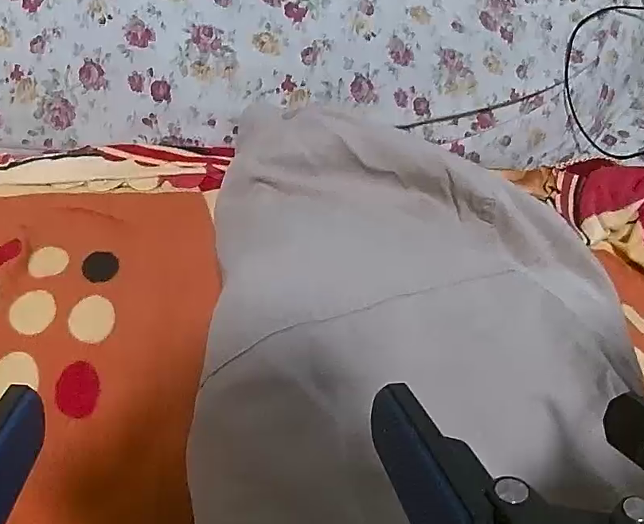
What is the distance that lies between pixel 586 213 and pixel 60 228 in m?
0.502

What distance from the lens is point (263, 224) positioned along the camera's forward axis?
255mm

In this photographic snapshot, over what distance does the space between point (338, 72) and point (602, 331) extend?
33.7 centimetres

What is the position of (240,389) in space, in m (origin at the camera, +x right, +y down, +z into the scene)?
(-0.030, 0.049, 0.184)

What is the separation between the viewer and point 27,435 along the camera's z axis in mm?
88

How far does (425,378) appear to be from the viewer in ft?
0.623

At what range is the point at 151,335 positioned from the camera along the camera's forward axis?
10.29 inches

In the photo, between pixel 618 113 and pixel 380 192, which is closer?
pixel 380 192

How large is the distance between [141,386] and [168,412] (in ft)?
0.069

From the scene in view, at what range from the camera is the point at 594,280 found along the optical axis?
0.268m

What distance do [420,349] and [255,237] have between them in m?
0.104

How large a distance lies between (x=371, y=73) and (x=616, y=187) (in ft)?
0.993

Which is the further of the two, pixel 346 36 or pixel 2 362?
pixel 346 36

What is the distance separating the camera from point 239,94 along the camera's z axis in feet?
1.423

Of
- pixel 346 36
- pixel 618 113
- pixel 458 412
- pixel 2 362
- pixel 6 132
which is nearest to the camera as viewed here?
pixel 458 412

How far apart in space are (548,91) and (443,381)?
1.557ft

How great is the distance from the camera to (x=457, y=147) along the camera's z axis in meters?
0.515

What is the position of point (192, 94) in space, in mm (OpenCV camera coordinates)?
(-115, -155, 422)

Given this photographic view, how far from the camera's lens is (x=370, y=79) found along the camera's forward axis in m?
0.464

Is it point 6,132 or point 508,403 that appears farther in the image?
point 6,132

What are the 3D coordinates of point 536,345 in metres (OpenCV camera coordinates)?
(0.100, 0.037, 0.209)

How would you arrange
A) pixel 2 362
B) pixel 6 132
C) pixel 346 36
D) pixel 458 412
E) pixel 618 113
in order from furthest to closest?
pixel 618 113 > pixel 346 36 > pixel 6 132 > pixel 2 362 > pixel 458 412

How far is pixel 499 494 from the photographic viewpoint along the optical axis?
78mm
